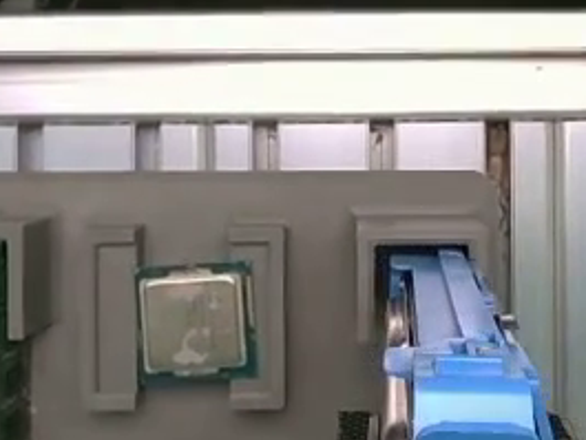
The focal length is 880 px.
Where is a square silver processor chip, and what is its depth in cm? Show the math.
Position in the image: (191, 308)
Edge pixels: (139, 325), (247, 319)
Span in pixels = sqrt((247 - 139)^2 + (325 - 319)^2) = 108 px
Physical span ≈ 3.4 cm
Distance from the camera = focal length * physical span / span in pixels = 880 * 3.4 / 108 = 27.7 cm
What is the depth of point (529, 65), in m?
0.303
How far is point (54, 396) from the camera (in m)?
0.286
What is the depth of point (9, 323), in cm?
26.4
